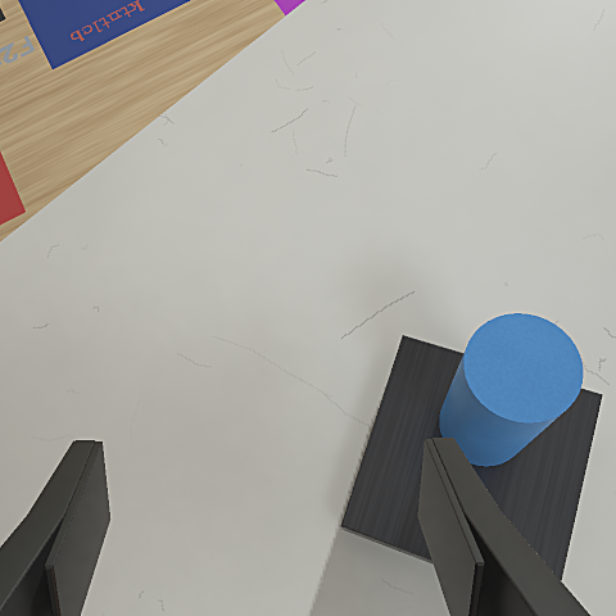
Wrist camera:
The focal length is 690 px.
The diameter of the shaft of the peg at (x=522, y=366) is 28 mm.
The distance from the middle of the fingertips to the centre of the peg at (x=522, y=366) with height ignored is 66 mm.
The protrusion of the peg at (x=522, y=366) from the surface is 65 mm.
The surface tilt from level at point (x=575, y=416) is 0°.
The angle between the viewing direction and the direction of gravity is 22°.
